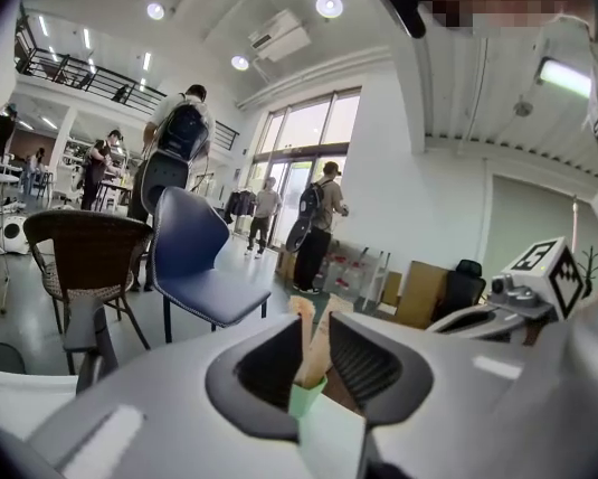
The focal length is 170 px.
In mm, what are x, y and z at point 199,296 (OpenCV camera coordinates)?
(-377, 214, 581)

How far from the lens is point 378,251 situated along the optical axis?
1934 mm

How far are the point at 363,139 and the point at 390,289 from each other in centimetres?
258.8

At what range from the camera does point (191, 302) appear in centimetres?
52.3

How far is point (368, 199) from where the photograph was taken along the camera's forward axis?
8.285 feet

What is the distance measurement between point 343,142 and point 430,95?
202.0 cm

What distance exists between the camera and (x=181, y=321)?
943 mm

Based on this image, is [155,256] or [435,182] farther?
[435,182]

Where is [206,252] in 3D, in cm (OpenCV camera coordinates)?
(-48.1, 6.8, 82.5)

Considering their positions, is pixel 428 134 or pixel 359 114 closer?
pixel 428 134

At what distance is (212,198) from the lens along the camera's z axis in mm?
5122

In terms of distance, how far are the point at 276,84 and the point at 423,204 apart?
15.924ft

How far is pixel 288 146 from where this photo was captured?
13.561ft

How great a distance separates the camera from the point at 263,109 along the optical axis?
4.627 meters

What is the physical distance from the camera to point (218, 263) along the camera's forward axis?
235.1 centimetres

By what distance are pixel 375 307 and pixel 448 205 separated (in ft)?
5.808

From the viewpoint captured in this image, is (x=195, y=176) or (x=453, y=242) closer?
(x=453, y=242)

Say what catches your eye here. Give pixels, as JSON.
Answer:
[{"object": "cup", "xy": [306, 396]}]
